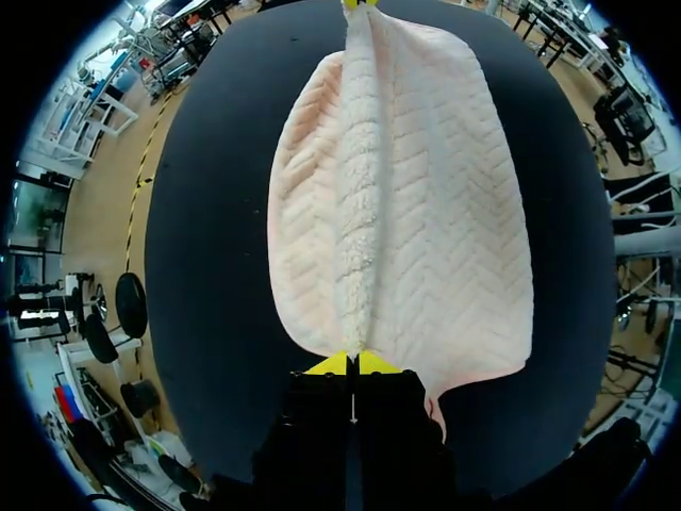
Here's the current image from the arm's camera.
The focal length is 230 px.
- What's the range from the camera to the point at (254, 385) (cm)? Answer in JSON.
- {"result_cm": 17.4}
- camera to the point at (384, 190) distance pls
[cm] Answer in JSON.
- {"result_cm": 14.1}
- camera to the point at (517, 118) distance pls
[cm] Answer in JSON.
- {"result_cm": 17.3}
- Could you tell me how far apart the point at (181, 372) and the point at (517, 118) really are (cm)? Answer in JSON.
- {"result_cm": 49.4}
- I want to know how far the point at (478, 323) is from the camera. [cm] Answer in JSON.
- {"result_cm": 14.4}
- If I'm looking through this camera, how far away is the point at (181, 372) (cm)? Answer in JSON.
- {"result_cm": 18.0}
